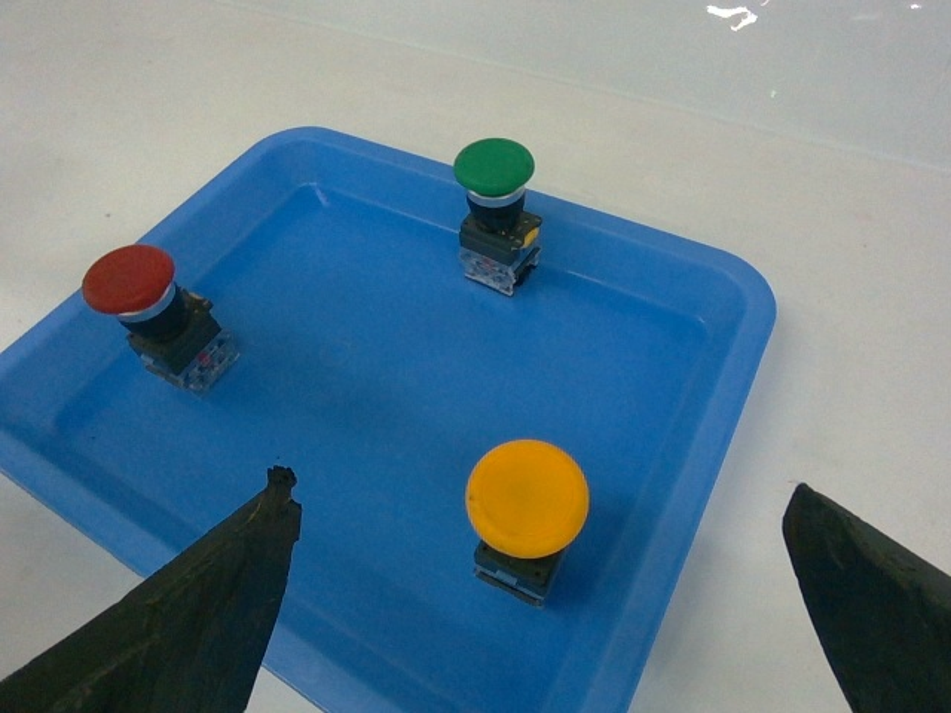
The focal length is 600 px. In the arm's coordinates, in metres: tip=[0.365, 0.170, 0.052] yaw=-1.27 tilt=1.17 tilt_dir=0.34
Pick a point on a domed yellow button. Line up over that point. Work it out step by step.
Domed yellow button: at (528, 498)
Spot straight below the gripper: (545, 673)
Gap right in the picture ≈ -0.003 m
Gap up in the picture ≈ 0.037 m
Picture right, in the arm's axes = (cos(yaw), sin(yaw)) = (cos(-1.27), sin(-1.27)) = (0.296, -0.955)
Picture up, in the arm's axes = (-sin(yaw), cos(yaw)) = (0.955, 0.296)
Move = gap right · picture right + gap up · picture up = -0.003 · (0.296, -0.955) + 0.037 · (0.955, 0.296) = (0.034, 0.014) m
Goal = tip + move = (0.365, 0.170) + (0.034, 0.014) = (0.399, 0.184) m
Length of the move = √(0.034² + 0.014²) = 0.037 m
Lined up to begin with (within 0.02 m)? 0.037 ≥ 0.02, so no
